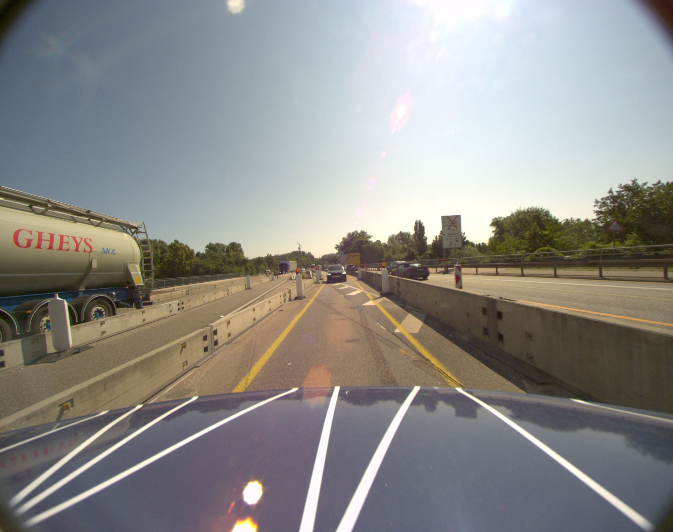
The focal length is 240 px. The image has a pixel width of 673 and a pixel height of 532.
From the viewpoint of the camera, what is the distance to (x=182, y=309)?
396 inches

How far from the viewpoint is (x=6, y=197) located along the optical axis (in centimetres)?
530

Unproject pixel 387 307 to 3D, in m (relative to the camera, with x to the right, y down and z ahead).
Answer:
(1.93, 1.50, 9.15)

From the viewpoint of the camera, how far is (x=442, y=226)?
27688mm

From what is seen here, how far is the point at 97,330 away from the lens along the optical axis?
19.8 ft

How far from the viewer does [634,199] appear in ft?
63.6

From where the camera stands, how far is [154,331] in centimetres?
736

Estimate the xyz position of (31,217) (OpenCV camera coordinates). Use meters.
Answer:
(-7.71, -1.28, 5.96)

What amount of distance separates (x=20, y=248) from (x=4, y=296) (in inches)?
47.8

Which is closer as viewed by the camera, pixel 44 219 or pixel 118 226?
pixel 44 219

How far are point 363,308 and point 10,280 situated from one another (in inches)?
367

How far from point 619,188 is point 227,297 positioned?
105 feet

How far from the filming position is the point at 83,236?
7.06 m

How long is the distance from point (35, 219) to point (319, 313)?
316 inches

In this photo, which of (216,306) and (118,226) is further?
(216,306)

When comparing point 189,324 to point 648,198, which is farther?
point 648,198

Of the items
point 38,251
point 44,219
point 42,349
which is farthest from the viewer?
point 44,219

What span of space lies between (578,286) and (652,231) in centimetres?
1452

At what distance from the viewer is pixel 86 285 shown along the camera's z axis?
722 centimetres

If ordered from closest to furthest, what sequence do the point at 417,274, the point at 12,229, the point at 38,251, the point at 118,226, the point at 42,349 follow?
1. the point at 42,349
2. the point at 12,229
3. the point at 38,251
4. the point at 118,226
5. the point at 417,274

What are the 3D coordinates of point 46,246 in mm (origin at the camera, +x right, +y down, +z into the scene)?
(-7295, -548, 5908)

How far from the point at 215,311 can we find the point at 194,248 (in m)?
63.5

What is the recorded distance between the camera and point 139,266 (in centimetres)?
936
